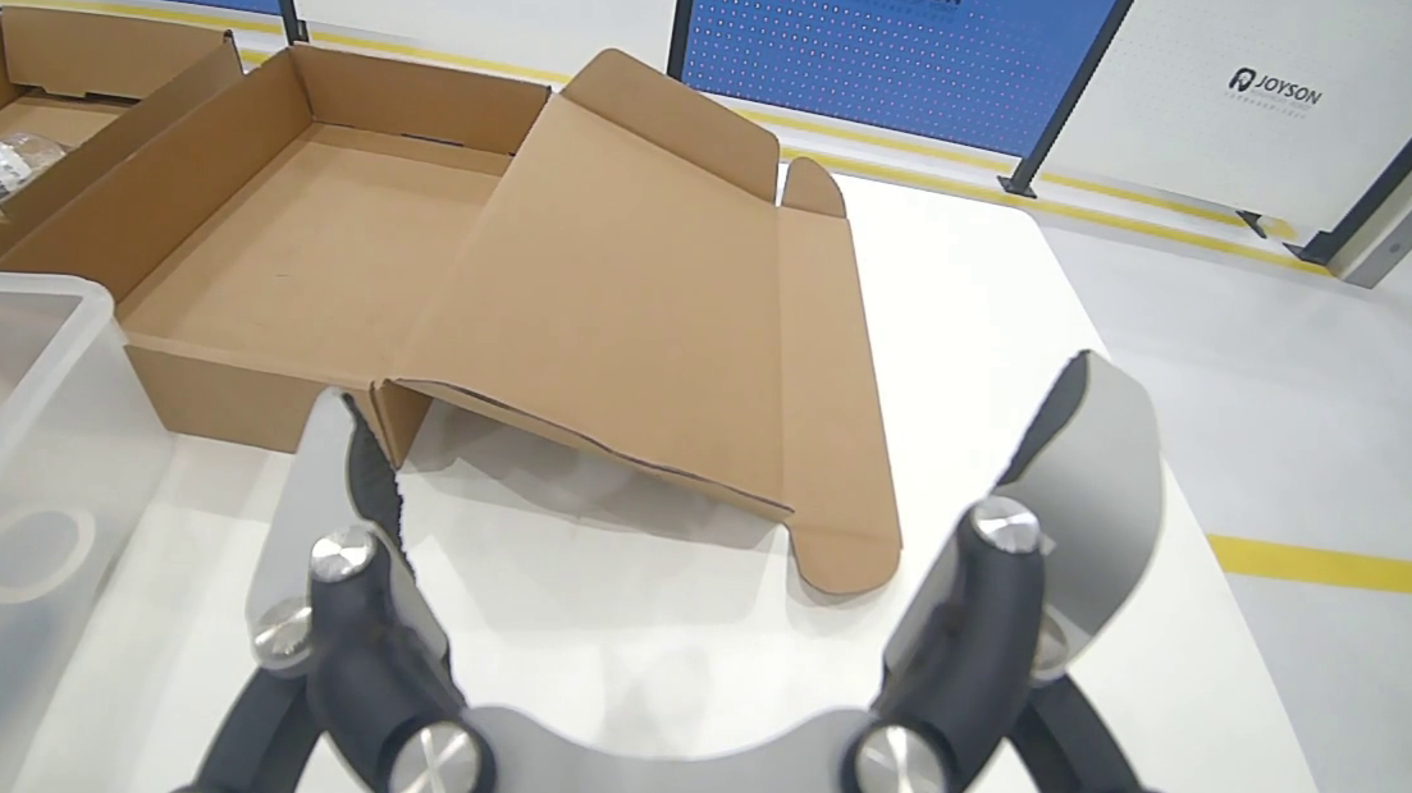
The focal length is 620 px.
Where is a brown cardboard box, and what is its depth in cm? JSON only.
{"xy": [343, 220], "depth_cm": 42.9}
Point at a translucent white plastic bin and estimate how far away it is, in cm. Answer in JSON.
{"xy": [13, 436], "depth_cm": 18.8}
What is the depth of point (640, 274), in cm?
38.0
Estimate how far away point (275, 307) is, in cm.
36.6
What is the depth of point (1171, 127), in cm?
226.2
